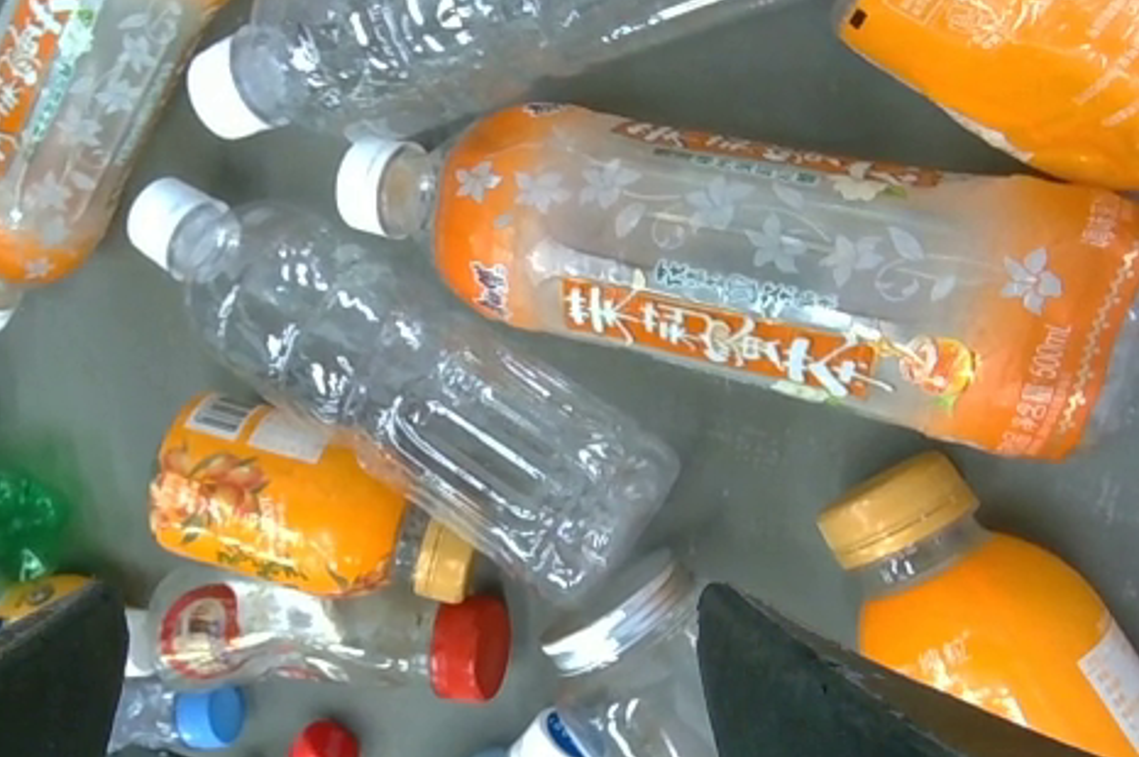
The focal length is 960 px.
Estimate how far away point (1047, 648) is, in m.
0.241
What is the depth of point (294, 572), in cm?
34.3
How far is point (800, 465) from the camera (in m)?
0.304
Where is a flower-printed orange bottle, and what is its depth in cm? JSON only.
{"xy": [981, 311], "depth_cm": 21.3}
